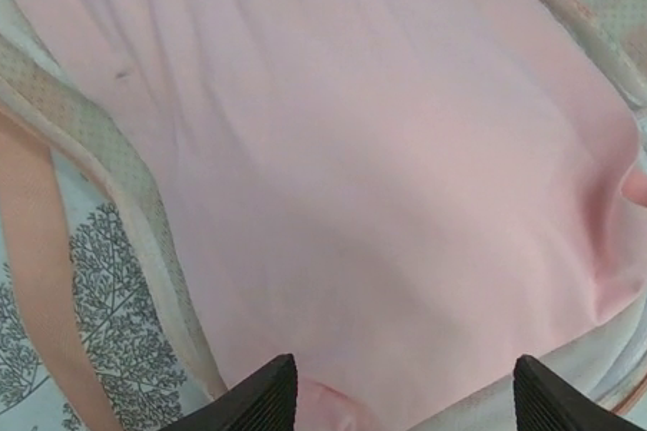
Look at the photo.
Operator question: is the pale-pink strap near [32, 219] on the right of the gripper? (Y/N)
N
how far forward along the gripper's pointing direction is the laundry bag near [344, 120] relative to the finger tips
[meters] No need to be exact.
0.09m
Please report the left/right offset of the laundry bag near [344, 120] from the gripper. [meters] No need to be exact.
left by 0.02m
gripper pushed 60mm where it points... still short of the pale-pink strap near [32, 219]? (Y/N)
Y
